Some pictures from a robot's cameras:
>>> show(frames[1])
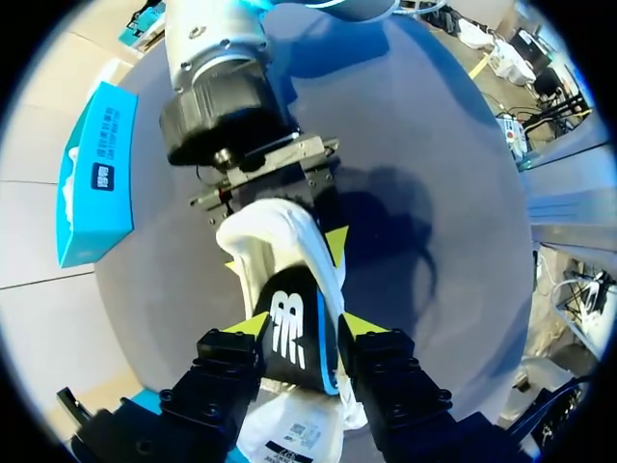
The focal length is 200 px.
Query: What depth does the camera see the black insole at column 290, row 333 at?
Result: 120 mm
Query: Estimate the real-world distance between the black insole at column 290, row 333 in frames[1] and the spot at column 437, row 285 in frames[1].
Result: 178 mm
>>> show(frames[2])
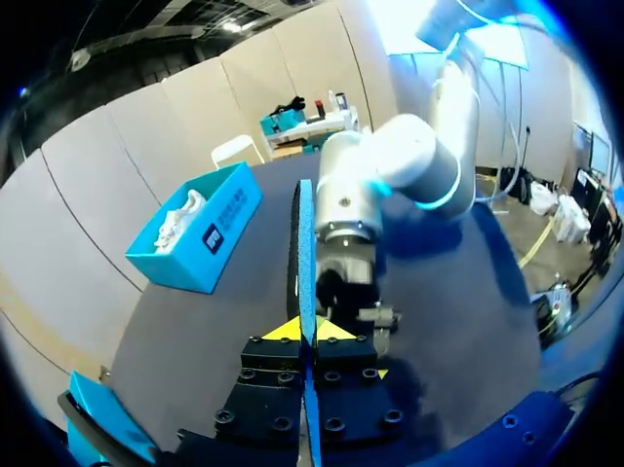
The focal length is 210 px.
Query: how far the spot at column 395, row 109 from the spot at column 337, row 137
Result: 1736 mm
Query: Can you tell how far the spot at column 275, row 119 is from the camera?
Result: 1485 mm
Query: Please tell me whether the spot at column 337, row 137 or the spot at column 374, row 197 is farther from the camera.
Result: The spot at column 337, row 137
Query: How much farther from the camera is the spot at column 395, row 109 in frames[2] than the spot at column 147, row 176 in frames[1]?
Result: 1238 mm
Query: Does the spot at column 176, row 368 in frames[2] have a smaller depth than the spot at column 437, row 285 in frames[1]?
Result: No
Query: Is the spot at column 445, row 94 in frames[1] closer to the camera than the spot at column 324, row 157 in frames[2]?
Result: Yes
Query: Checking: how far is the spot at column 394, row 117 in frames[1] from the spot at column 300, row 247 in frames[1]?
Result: 198 mm
